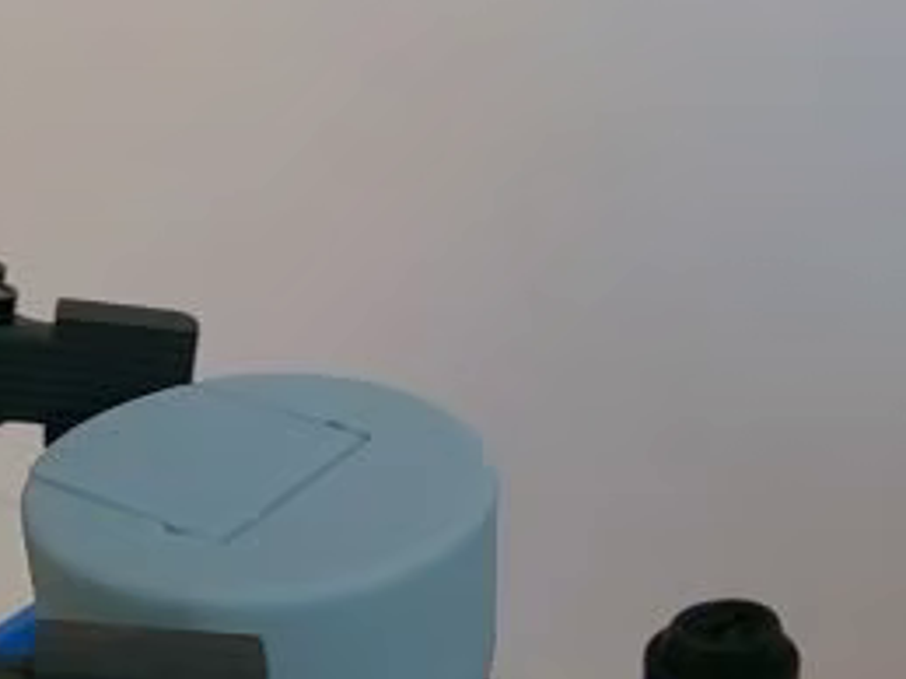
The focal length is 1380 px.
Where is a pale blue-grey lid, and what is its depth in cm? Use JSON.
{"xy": [309, 512], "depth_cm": 12.7}
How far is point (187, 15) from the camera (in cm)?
59.1
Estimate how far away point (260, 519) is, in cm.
12.6
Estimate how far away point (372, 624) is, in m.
0.12
